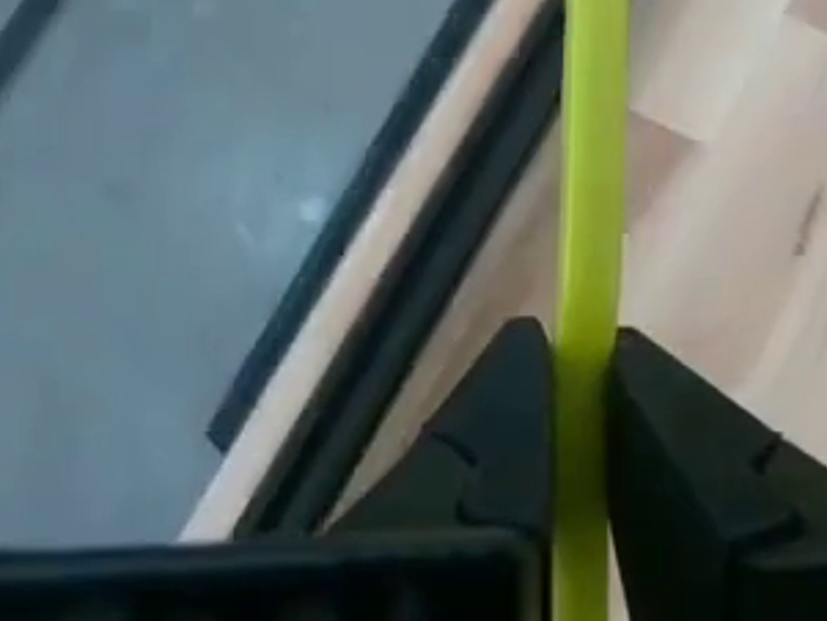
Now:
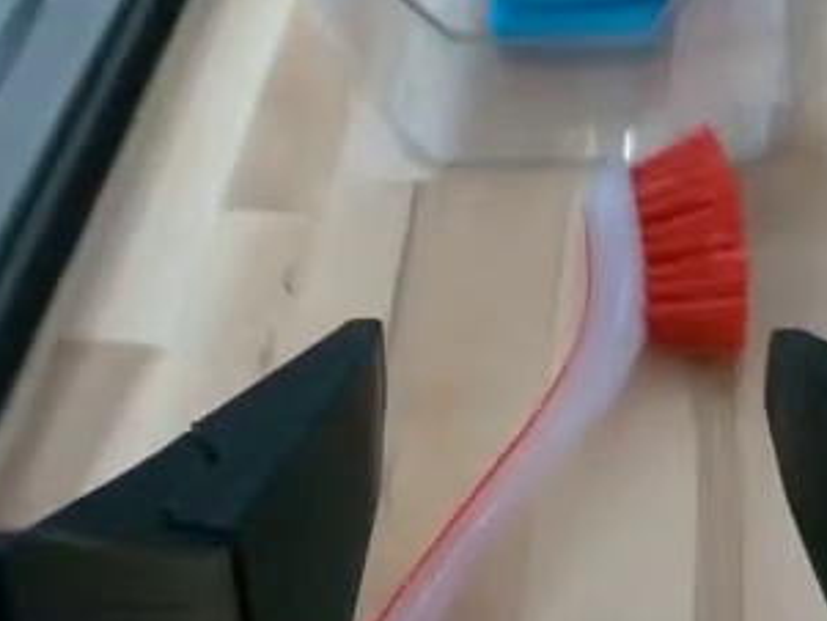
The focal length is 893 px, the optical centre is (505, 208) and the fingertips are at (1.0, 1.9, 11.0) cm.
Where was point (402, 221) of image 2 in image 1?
out of view
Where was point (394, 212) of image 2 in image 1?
out of view
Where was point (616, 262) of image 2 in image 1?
out of view
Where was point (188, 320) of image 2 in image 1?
[735, 127]
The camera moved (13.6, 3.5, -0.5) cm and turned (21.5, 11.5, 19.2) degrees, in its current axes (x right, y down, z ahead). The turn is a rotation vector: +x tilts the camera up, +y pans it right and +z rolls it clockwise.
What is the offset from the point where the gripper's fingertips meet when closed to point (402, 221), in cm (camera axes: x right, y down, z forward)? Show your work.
Match in image 1: out of view, so can't triangulate
Depth ~ 32.2 cm
Right of the camera = (x - centre x) * depth / focal length = (402 - 505) * 32.2 / 893 = -3.7 cm
Down from the camera = (y - centre y) * depth / focal length = (221 - 208) * 32.2 / 893 = 0.5 cm
From the fingertips = (right, down, depth) - fingertips = (-3.7, 0.5, 32.2) - (1.0, 1.9, 11.0) = (-4.7, -1.4, 21.2) cm
Is that point where the fingertips would close? no
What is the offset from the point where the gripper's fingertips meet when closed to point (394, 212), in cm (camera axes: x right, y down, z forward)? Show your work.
Match in image 1: out of view, so can't triangulate
Depth ~ 32.4 cm
Right of the camera = (x - centre x) * depth / focal length = (394 - 505) * 32.4 / 893 = -4.0 cm
Down from the camera = (y - centre y) * depth / focal length = (212 - 208) * 32.4 / 893 = 0.1 cm
From the fingertips = (right, down, depth) - fingertips = (-4.0, 0.1, 32.4) - (1.0, 1.9, 11.0) = (-5.0, -1.8, 21.4) cm
Is that point where the fingertips would close? no
